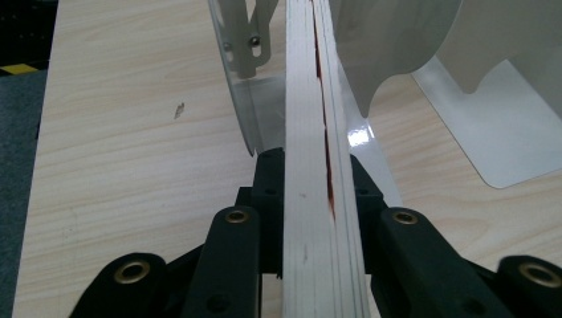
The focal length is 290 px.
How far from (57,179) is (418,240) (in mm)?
241

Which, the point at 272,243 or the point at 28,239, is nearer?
the point at 272,243

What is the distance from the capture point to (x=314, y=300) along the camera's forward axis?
2.43 inches

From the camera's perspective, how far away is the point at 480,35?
0.187m

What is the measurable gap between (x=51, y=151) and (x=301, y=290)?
0.241 metres

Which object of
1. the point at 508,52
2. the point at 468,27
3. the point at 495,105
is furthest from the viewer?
the point at 495,105

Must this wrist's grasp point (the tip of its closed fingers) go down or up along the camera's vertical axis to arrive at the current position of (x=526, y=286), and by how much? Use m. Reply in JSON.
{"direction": "down", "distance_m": 0.017}

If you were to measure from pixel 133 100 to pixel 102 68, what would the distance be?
5.1cm

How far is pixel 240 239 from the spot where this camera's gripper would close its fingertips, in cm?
5.3

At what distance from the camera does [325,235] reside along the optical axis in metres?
0.070

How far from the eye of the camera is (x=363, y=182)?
89 mm

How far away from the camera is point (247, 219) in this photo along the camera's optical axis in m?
0.073

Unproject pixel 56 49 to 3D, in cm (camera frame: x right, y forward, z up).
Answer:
(-20.9, 26.6, 10.2)

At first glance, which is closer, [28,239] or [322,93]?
[322,93]

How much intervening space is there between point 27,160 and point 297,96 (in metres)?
1.133

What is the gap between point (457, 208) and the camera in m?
0.193

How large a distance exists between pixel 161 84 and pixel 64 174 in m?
0.101

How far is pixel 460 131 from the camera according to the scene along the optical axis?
220 mm

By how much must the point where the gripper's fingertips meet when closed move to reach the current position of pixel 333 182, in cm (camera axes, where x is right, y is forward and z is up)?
(0.5, -3.5, 0.1)

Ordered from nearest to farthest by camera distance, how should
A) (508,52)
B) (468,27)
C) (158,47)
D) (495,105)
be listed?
(508,52), (468,27), (495,105), (158,47)

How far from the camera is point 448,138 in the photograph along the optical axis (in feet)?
0.714

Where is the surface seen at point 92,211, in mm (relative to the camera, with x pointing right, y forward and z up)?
(-131, 197, -36)

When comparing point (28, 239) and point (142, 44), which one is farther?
point (142, 44)

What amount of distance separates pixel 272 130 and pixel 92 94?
158 millimetres

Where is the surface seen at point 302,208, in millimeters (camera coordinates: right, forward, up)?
(6, 74, -13)

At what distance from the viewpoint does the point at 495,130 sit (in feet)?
0.720

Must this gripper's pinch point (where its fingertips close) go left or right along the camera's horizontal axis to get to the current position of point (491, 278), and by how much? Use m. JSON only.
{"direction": "right", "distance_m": 0.036}
